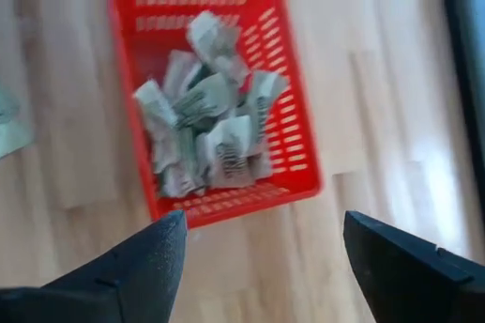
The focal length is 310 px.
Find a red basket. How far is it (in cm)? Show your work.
Pixel: (151, 22)
Opposite edges: (129, 117), (301, 85)
Size in the image = sqrt((301 - 129)**2 + (117 - 85)**2) = 175 px
Physical size ~ 11.2 cm
Distance = focal length * physical size / size in the image = 310 * 11.2 / 175 = 19.8 cm
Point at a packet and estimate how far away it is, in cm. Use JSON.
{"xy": [213, 37], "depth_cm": 21.3}
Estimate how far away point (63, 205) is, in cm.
20.0
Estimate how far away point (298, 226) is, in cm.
25.9
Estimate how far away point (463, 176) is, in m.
0.330
